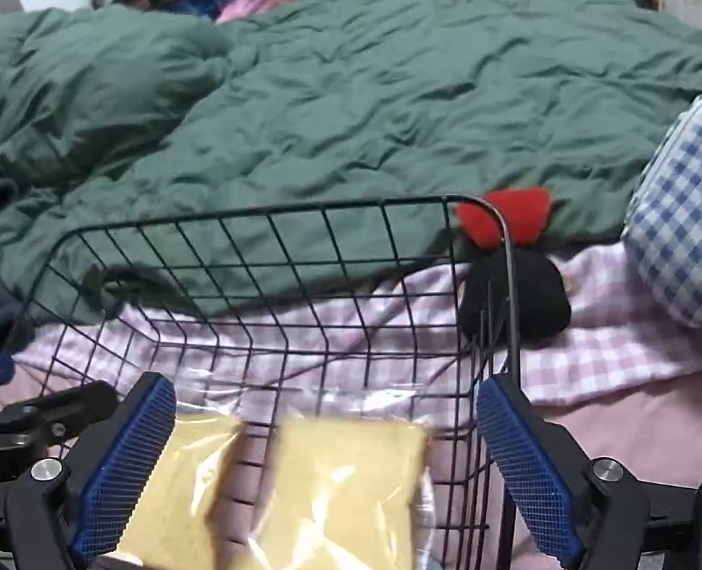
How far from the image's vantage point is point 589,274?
0.877 feet

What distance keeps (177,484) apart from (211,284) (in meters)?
0.18

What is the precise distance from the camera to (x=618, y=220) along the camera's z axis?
268 mm

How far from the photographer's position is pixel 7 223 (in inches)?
20.30

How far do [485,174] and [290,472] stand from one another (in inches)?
10.51

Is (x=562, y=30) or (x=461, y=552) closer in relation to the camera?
(x=461, y=552)

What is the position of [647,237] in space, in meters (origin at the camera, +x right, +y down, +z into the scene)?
(0.175, -0.024, 0.221)

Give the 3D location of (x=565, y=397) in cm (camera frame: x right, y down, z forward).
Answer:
(12.5, 6.8, 23.5)

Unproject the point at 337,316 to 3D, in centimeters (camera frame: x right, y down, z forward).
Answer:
(-1.0, 2.2, 31.3)

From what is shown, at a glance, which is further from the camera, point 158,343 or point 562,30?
point 562,30

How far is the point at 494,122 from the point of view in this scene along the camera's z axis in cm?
43.3

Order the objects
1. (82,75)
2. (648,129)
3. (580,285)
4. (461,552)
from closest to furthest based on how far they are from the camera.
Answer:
(461,552)
(580,285)
(648,129)
(82,75)

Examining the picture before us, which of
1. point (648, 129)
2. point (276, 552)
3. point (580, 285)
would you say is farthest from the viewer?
point (648, 129)

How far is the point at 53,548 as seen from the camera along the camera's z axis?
49 millimetres

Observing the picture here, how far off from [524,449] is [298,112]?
1.915 feet

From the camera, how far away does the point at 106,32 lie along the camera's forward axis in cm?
67.7

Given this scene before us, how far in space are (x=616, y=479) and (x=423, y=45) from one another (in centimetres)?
76.0

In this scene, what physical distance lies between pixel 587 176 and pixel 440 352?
173mm

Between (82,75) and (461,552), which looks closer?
(461,552)

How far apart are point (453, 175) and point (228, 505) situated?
11.94 inches

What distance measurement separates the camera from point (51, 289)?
433 mm

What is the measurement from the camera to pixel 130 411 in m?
0.09

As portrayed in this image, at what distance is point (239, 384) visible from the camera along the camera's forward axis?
0.31m
